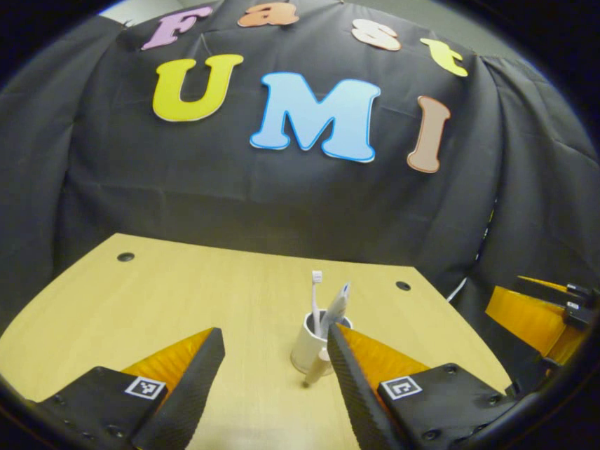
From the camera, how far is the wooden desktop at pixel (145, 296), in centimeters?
About 40.8 centimeters
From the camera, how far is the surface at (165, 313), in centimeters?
About 38.1 centimeters
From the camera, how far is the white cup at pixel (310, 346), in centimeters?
About 30.9 centimeters
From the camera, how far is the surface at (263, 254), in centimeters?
About 77.1 centimeters
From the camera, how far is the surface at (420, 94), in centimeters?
About 57.1 centimeters
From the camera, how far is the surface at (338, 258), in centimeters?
About 82.9 centimeters
